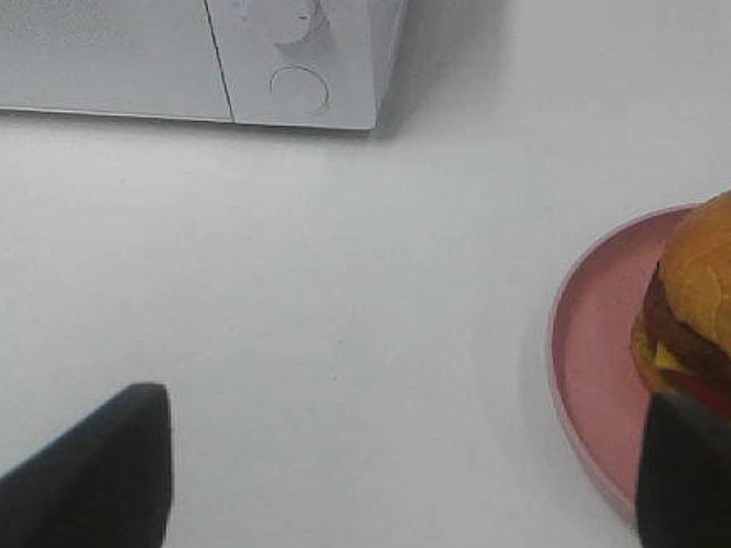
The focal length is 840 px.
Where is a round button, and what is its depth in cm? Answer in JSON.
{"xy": [302, 93], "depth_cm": 51.1}
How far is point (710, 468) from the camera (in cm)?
10.0
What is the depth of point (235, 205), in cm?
50.2
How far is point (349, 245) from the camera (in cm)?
47.7
